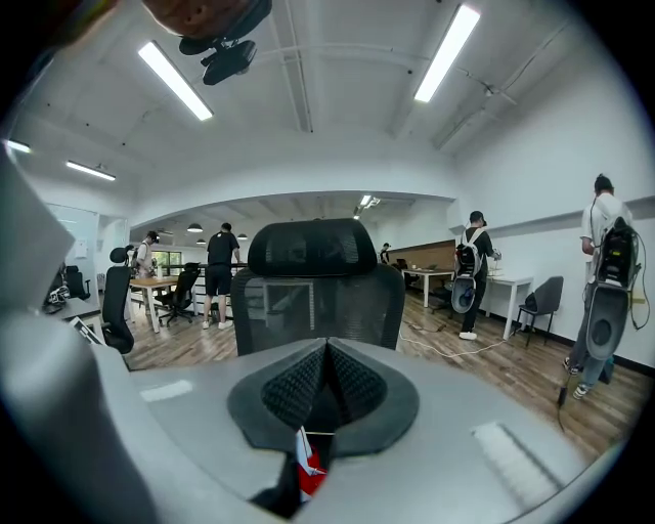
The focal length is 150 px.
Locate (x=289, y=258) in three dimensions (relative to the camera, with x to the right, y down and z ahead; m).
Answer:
(-0.106, -0.012, 0.419)

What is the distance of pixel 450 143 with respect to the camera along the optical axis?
6.512ft

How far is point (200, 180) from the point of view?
2.301 m

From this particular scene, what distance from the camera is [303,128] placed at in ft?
7.166

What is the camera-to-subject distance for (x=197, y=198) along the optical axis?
2.315 metres

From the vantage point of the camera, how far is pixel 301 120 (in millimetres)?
2013

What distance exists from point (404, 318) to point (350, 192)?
233.4 cm

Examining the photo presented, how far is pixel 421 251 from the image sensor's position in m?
4.069

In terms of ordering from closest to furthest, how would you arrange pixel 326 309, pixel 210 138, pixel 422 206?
pixel 326 309, pixel 210 138, pixel 422 206

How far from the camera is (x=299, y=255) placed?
1.370 feet

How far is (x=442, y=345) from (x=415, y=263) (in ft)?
11.038

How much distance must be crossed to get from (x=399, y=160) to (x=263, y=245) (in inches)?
115.27

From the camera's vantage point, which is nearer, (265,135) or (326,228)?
(326,228)

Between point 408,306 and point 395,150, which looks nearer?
point 395,150

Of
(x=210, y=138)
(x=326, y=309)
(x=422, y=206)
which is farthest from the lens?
(x=422, y=206)

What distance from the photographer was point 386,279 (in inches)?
15.78

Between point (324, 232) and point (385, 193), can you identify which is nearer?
point (324, 232)

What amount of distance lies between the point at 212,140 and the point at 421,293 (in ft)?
20.884

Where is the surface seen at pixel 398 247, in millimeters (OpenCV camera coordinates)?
(2496, -550, 5153)

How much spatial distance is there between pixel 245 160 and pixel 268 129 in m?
0.752

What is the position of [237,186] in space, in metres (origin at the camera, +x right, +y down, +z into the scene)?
(-1.558, -1.321, 2.310)

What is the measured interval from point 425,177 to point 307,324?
3.076 meters

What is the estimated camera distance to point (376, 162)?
2282mm
